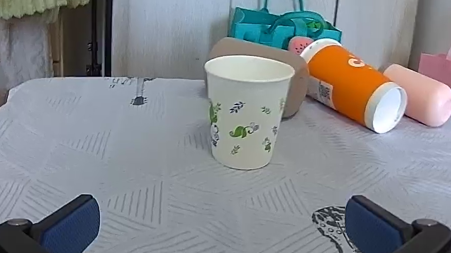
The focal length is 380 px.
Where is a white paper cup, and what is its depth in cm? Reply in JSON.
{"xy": [246, 87], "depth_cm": 27.1}
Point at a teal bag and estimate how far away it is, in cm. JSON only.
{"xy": [260, 27], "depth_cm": 92.7}
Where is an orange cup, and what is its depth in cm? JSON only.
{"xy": [343, 82], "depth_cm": 42.2}
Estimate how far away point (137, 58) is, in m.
1.08
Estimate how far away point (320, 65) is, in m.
0.45
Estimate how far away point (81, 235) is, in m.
0.12
